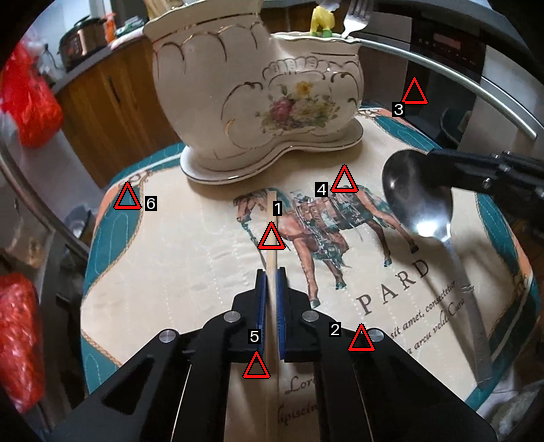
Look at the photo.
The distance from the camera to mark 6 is 185 millimeters.
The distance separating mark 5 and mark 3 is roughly 583 millimeters.
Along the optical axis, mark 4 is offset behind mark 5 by 76 millimeters.
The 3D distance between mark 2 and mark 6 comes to 237 millimeters.
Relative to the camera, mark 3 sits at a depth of 338 millimeters.
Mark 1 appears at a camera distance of 147 millimeters.
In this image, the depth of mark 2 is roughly 69 millimeters.
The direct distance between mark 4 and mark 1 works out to 83 millimeters.
